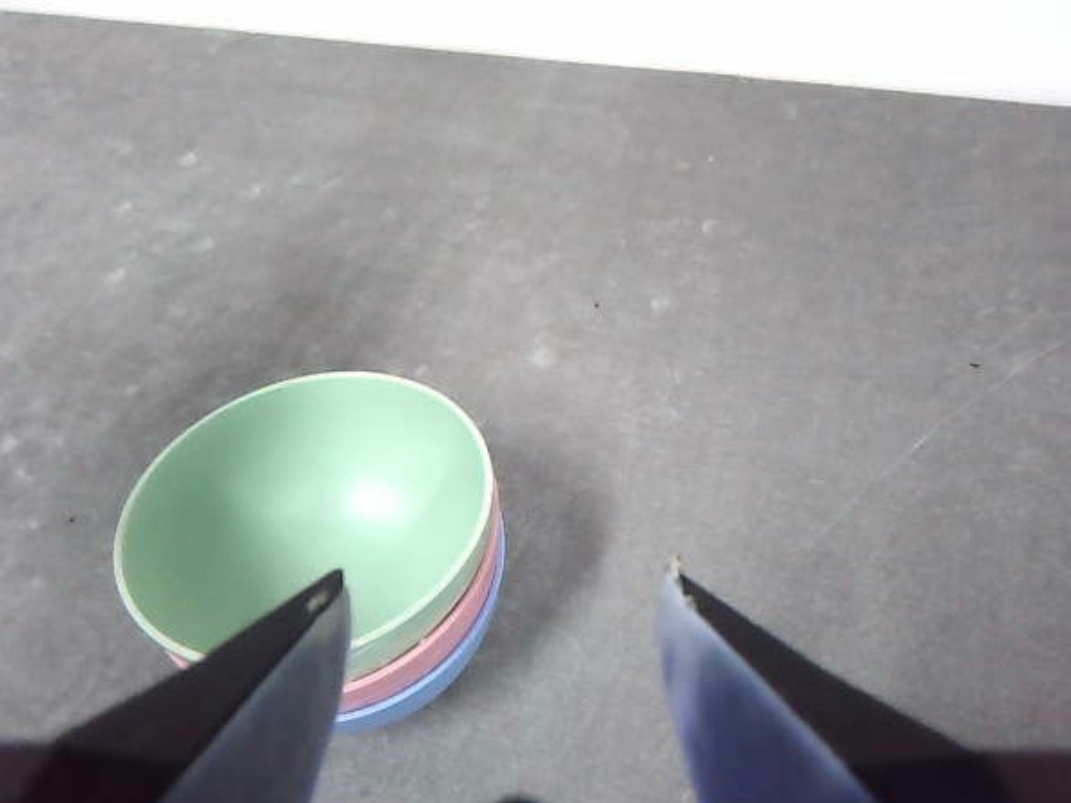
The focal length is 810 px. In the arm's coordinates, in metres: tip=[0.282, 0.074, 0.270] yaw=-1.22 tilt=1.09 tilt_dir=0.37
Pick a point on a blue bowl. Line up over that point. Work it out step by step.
Blue bowl: at (421, 693)
Where the gripper would land: below the image
Gap right in the image ~ -0.040 m
Gap up in the image ~ 0.069 m
Image right, in the arm's axes = (cos(yaw), sin(yaw)) = (cos(-1.22), sin(-1.22)) = (0.344, -0.939)
Image up, in the arm's axes = (-sin(yaw), cos(yaw)) = (0.939, 0.344)
Move = gap right * image right + gap up * image up = -0.040 * (0.344, -0.939) + 0.069 * (0.939, 0.344) = (0.051, 0.061) m
Target = tip + move = (0.282, 0.074) + (0.051, 0.061) = (0.333, 0.135) m
Length of the move = sqrt(0.051**2 + 0.061**2) = 0.080 m
Lined up to begin with (within 0.02 m)? 0.080 >= 0.02, so no
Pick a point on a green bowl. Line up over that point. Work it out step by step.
Green bowl: at (356, 472)
Where the gripper would land: below the image
Gap right in the image ~ -0.081 m
Gap up in the image ~ 0.184 m
Image right, in the arm's axes = (cos(yaw), sin(yaw)) = (cos(-1.22), sin(-1.22)) = (0.344, -0.939)
Image up, in the arm's axes = (-sin(yaw), cos(yaw)) = (0.939, 0.344)
Move = gap right * image right + gap up * image up = -0.081 * (0.344, -0.939) + 0.184 * (0.939, 0.344) = (0.145, 0.139) m
Target = tip + move = (0.282, 0.074) + (0.145, 0.139) = (0.427, 0.213) m
Length of the move = sqrt(0.145**2 + 0.139**2) = 0.201 m
Lined up to begin with (within 0.02 m)? 0.201 >= 0.02, so no
